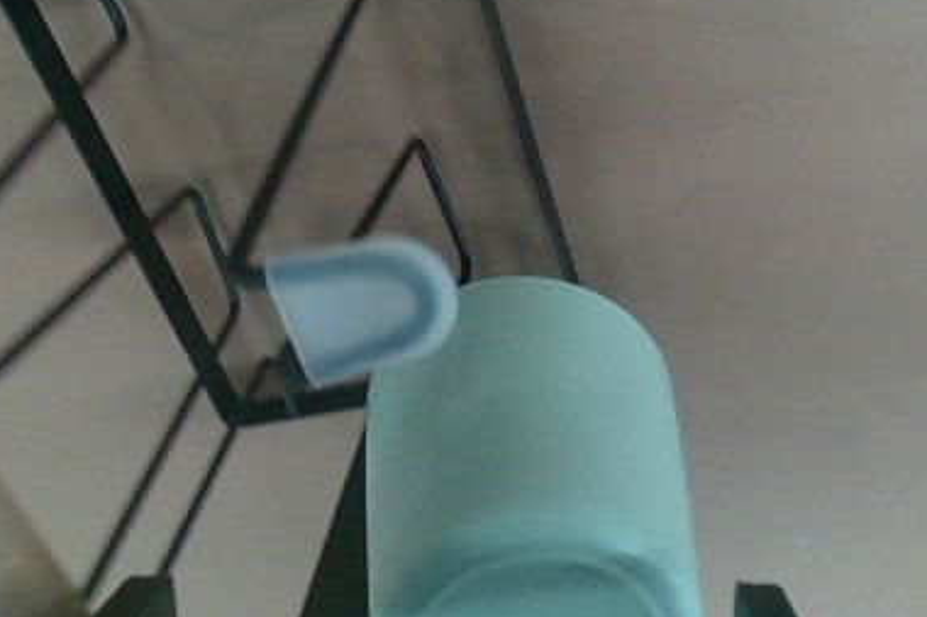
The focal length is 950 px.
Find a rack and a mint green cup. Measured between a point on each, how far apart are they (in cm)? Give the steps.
Rack: pixel (108, 174), depth ≈ 28.7 cm
Mint green cup: pixel (523, 498), depth ≈ 16.6 cm
Offset across the image ≈ 14.4 cm
Depth offset = 28.7 - 16.6 = 12.1 cm
Straight-line distance = √(offset across the image² + depth offset²) = √(14.4² + 12.1²) = 18.8 cm
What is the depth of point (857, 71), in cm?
26.4
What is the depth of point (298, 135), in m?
0.279
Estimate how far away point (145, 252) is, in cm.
29.8
